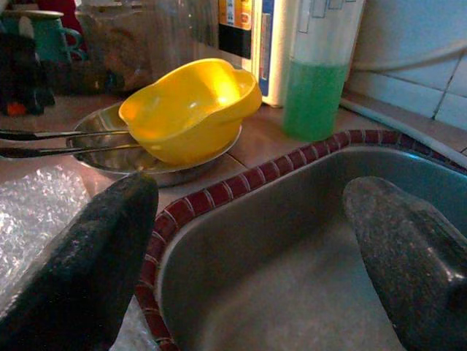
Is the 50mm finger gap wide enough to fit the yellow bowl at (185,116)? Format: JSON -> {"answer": false}
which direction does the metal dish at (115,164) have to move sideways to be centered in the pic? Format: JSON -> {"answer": "right"}
